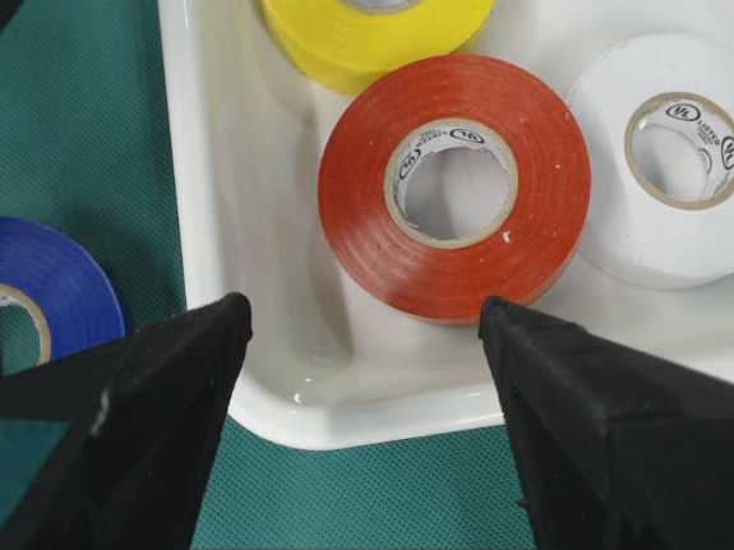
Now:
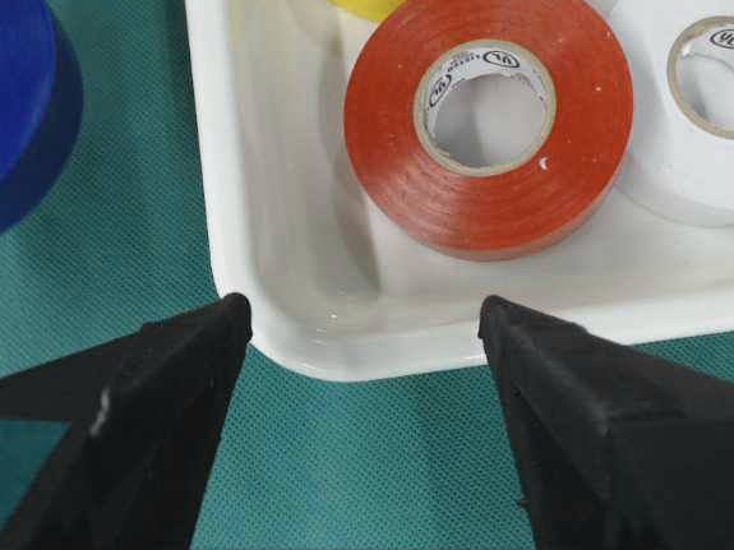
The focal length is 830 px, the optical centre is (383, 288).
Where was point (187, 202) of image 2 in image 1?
[166, 271]
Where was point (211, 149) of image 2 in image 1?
[189, 227]
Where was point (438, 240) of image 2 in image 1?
[407, 309]
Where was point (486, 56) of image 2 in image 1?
[453, 133]
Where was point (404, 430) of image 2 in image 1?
[377, 492]
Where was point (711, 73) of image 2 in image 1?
[668, 144]
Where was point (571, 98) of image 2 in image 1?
[532, 174]
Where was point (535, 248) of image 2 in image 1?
hidden
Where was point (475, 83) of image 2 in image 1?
[444, 155]
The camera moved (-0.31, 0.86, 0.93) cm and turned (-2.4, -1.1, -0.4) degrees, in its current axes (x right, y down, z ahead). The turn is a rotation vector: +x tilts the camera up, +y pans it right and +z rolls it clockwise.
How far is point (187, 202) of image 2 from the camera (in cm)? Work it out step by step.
Match in image 1: (166, 271)
Lens distortion: small
Corrected for the turn = (166, 271) rotated by (2.4, 1.1, 0.4) degrees = (183, 235)
Disparity in y = 235 − 202 = 33 px
Pixels from centre = 235 − 288 = -53 px
Depth = (focal length × move down − pixels from centre × move ahead) ÷ disparity = (830 × 0.86 − (-53) × 0.93) ÷ 33 = (713.8 − (-49.29)) ÷ 33 = 763.09 ÷ 33 = 23.1 cm
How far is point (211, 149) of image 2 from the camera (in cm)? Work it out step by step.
Match in image 1: (189, 227)
Lens distortion: small
Corrected for the turn = (189, 227) rotated by (2.4, 1.1, 0.4) degrees = (206, 191)
Disparity in y = 191 − 149 = 42 px
Pixels from centre = 191 − 288 = -97 px
Depth = (focal length × move down − pixels from centre × move ahead) ÷ disparity = (830 × 0.86 − (-97) × 0.93) ÷ 42 = (713.8 − (-90.21)) ÷ 42 = 804.01 ÷ 42 = 19.1 cm
